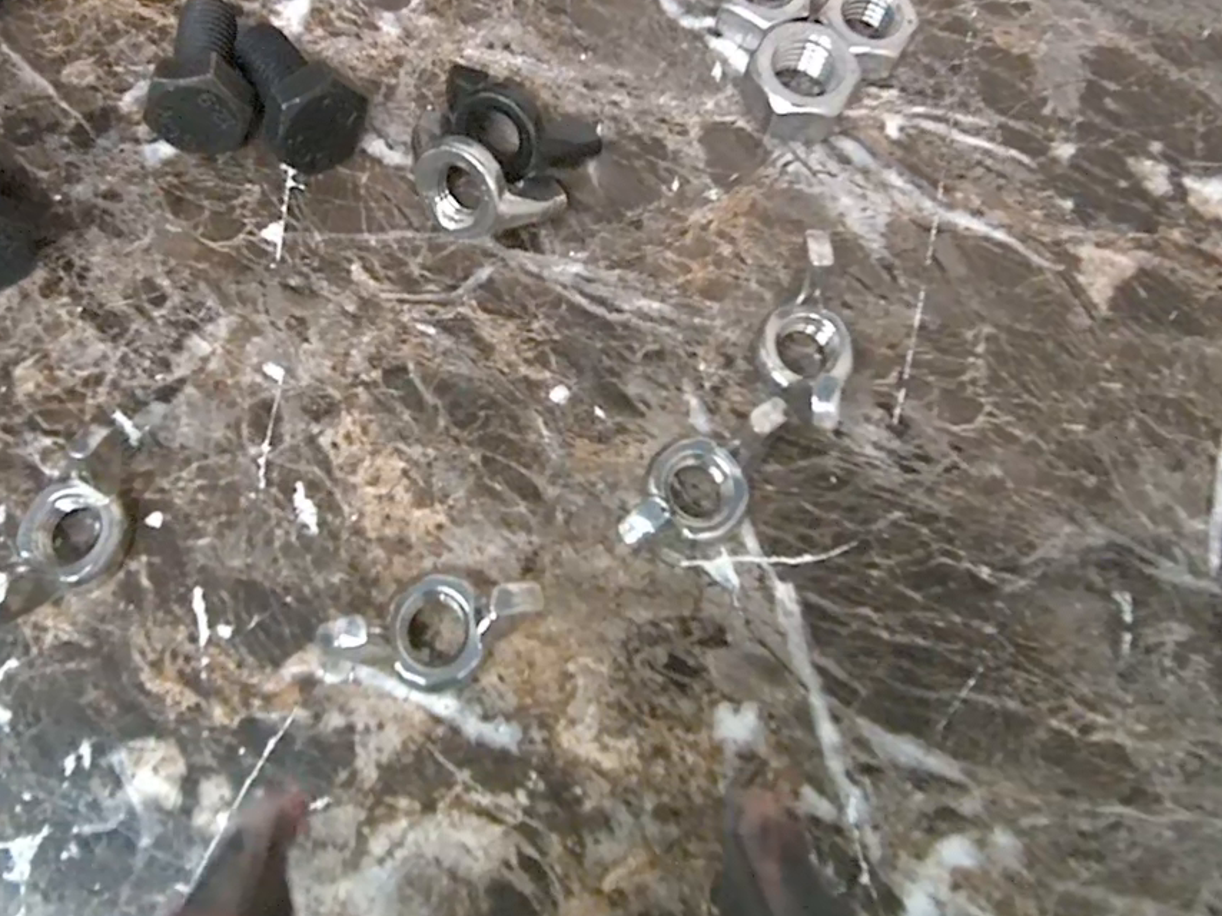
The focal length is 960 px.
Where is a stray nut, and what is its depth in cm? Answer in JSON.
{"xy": [806, 67], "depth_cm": 23.2}
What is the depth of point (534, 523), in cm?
19.4
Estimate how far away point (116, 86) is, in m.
0.235
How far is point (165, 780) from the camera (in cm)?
17.6
